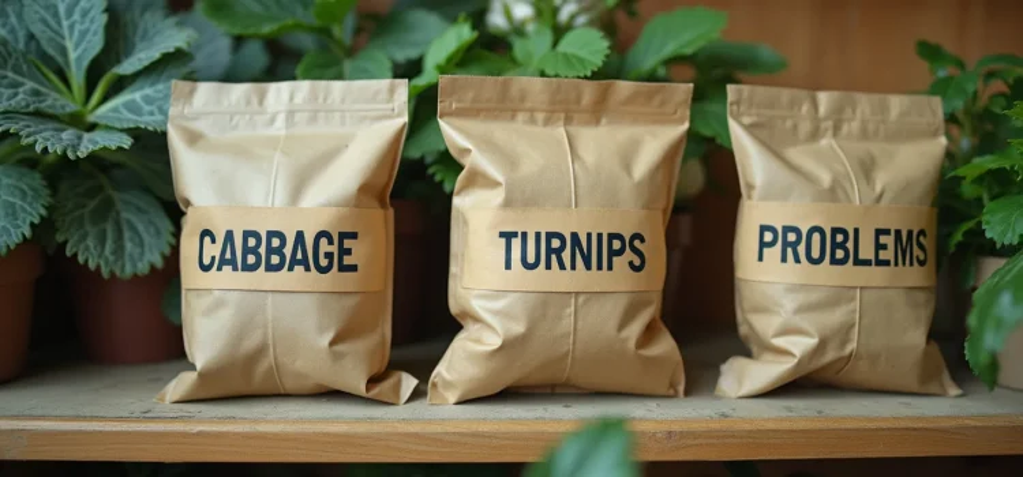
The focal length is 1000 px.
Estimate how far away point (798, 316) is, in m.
0.646
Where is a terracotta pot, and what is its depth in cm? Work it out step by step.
Pixel: (408, 269)
Edge pixels: (404, 344), (411, 201)
Apparent size = sqrt((411 - 404)^2 + (344 - 201)^2) = 143 px
Actual size ≈ 10.8 cm
Depth = focal length * actual size / apparent size = 1000 * 10.8 / 143 = 75.5 cm
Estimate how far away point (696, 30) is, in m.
0.725
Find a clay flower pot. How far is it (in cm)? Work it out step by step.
Pixel: (124, 315)
Edge pixels: (66, 271), (183, 352)
Apparent size = sqrt((183 - 66)^2 + (352 - 271)^2) = 142 px
Actual size ≈ 10.0 cm
Depth = focal length * actual size / apparent size = 1000 * 10.0 / 142 = 70.4 cm
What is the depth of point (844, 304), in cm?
64.6
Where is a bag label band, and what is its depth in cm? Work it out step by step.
Pixel: (284, 248)
Edge pixels: (183, 248), (385, 248)
Apparent size = 385 - 183 = 202 px
Actual size ≈ 12.5 cm
Depth = focal length * actual size / apparent size = 1000 * 12.5 / 202 = 61.9 cm
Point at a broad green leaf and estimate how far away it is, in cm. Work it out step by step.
Pixel: (112, 225)
Edge pixels: (57, 192), (165, 256)
Apparent size = sqrt((165 - 57)^2 + (256 - 192)^2) = 126 px
Actual size ≈ 8.3 cm
Depth = focal length * actual size / apparent size = 1000 * 8.3 / 126 = 65.9 cm
